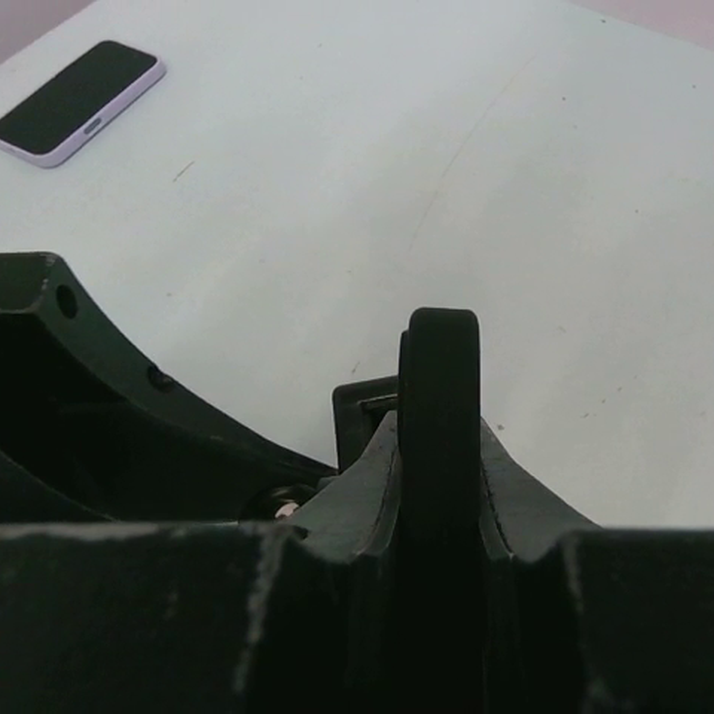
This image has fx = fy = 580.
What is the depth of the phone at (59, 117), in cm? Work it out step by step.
Physical size ≈ 15.0 cm
Edges: (13, 154), (143, 52)
Apparent size = √((143 − 13)² + (154 − 52)²) = 165 px
Distance = focal length × physical size / apparent size = 580 × 15.0 / 165 = 52.7 cm
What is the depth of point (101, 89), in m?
0.513
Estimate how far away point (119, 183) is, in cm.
47.7
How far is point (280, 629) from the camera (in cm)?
4.0
